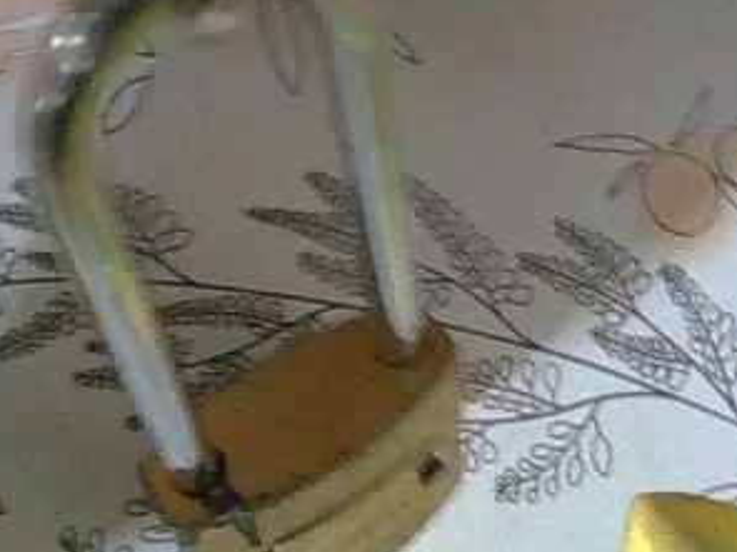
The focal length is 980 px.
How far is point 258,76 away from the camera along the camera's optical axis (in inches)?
4.26

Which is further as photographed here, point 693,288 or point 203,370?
point 693,288

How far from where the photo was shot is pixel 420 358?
108mm

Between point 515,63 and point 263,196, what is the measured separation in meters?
0.04

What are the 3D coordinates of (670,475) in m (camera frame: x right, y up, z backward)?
(0.037, -0.025, -0.128)

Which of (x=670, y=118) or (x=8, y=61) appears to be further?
(x=670, y=118)

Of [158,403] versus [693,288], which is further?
[693,288]

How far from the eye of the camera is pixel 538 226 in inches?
4.78

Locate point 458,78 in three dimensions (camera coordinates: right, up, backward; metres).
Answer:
(0.011, 0.024, -0.118)

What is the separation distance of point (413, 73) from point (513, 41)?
0.047 ft

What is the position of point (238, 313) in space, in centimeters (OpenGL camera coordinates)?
(-1.4, -0.4, -10.7)

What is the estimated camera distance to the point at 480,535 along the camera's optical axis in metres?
0.12

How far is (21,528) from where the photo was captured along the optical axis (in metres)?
0.10

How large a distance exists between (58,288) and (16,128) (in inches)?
0.68

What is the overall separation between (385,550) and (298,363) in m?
0.02

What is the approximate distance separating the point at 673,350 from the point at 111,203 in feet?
0.24

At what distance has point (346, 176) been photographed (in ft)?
0.37

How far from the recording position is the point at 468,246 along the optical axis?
0.387 ft

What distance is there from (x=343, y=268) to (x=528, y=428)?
30 millimetres

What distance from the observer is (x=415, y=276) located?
11.5cm

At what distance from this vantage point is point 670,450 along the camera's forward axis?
128 millimetres
